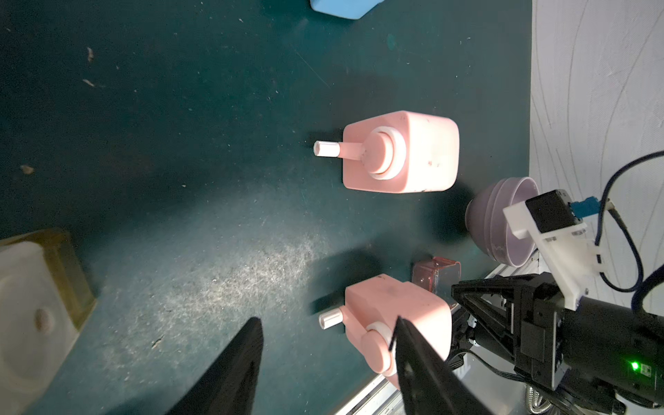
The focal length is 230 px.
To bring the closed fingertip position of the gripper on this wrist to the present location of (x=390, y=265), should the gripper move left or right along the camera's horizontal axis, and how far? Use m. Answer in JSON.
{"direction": "right", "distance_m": 0.071}

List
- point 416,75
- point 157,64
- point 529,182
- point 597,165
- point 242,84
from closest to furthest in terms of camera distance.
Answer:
point 157,64 < point 242,84 < point 416,75 < point 529,182 < point 597,165

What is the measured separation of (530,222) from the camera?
0.218 metres

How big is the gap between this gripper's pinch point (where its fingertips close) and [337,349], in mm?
164

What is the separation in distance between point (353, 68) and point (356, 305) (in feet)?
0.673

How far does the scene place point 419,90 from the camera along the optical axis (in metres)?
0.267

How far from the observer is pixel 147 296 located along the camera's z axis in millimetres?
145

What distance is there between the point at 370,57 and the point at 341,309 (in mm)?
225

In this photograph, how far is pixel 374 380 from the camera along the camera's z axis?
268mm

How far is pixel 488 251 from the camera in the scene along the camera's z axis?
1.019 feet

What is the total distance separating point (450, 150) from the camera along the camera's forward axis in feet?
0.570

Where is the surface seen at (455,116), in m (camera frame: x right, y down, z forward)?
(0.170, -0.109, 0.311)

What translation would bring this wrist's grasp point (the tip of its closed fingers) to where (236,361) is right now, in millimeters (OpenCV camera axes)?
(-28, -5, -24)

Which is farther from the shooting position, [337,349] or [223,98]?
[337,349]

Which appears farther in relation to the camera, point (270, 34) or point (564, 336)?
point (564, 336)

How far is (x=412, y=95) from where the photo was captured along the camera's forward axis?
26.2 cm

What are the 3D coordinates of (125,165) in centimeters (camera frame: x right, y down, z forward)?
(-11.7, -2.0, 13.4)

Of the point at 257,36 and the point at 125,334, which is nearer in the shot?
the point at 125,334

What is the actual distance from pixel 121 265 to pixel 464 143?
15.28 inches

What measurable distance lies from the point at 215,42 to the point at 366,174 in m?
0.134

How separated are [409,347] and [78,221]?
6.85 inches

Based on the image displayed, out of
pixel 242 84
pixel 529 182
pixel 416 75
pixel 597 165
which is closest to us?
pixel 242 84

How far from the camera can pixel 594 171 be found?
0.449 meters

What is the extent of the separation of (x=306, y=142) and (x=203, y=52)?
3.48 inches

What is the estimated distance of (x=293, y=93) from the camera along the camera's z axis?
186 mm

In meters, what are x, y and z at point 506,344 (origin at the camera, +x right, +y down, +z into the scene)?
(0.185, 0.138, 0.241)

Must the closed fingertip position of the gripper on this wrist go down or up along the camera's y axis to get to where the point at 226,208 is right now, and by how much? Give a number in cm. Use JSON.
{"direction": "up", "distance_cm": 4.7}
